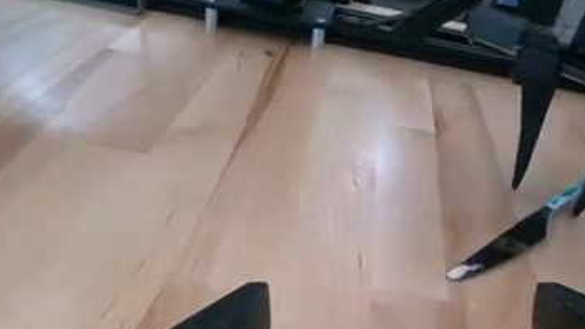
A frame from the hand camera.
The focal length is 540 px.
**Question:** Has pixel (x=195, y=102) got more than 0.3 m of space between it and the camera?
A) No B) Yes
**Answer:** B

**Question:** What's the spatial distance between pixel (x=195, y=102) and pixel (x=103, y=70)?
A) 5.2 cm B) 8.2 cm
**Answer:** B

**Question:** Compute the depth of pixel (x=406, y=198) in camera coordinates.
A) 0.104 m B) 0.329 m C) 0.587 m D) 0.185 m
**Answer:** B

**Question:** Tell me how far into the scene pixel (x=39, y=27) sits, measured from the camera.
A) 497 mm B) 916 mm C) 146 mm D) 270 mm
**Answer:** A

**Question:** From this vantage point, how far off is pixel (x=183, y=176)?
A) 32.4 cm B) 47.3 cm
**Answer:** A

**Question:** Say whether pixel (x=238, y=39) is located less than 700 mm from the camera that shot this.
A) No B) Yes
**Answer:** B

